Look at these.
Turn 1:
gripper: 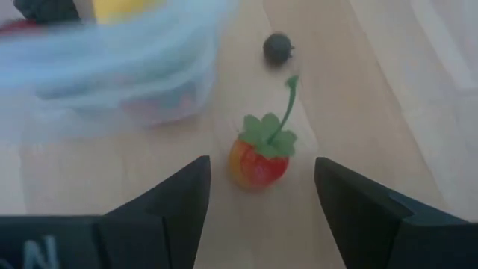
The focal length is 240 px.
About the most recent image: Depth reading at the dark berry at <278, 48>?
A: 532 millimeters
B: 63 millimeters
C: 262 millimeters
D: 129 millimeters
D
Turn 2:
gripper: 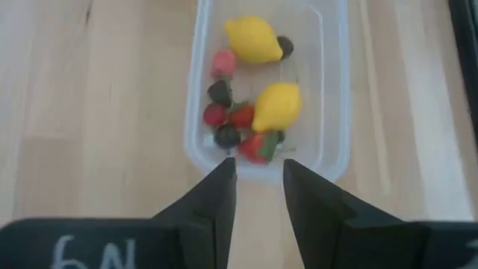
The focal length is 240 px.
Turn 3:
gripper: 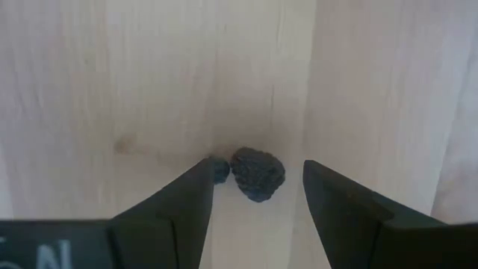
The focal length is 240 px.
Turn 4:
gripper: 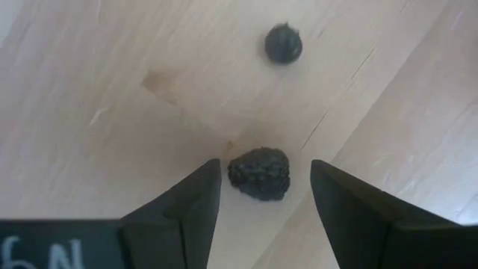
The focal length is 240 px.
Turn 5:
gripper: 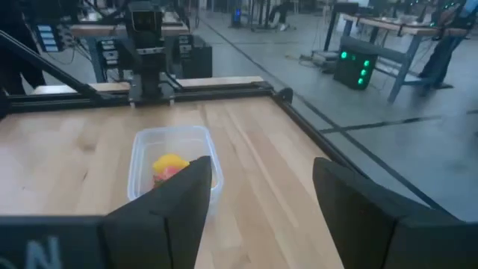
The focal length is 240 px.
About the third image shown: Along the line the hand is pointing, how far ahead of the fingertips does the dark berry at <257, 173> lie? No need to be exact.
8 millimeters
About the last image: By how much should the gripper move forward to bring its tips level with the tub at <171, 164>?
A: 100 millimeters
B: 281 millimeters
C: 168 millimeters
B
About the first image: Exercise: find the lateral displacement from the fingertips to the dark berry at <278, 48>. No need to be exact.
Right by 11 millimeters
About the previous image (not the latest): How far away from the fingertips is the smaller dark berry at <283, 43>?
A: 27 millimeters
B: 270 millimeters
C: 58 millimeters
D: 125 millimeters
C
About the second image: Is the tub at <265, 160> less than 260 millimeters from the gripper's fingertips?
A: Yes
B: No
A
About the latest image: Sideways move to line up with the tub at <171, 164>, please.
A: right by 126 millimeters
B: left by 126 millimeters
B
